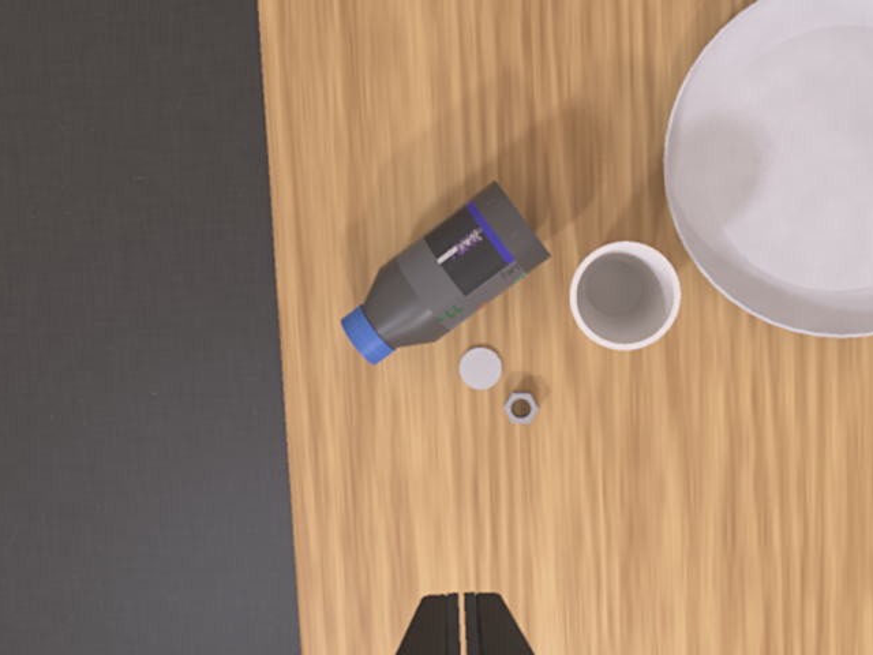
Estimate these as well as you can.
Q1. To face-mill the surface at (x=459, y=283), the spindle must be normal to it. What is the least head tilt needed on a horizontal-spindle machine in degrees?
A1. ~73 deg

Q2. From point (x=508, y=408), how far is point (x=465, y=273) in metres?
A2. ~0.086 metres

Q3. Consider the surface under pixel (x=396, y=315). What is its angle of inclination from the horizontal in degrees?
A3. ~27 deg

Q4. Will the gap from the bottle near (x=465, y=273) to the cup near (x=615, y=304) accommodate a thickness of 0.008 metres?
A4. Yes

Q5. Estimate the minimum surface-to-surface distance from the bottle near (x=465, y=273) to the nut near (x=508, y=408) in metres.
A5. ~0.048 metres

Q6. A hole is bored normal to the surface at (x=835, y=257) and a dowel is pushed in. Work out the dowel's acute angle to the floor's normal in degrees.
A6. ~0 deg

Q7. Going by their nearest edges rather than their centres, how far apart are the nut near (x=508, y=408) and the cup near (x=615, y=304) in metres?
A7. ~0.051 metres

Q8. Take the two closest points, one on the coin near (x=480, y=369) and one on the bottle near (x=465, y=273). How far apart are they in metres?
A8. ~0.021 metres

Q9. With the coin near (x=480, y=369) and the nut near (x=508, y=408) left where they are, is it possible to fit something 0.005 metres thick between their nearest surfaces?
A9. Yes

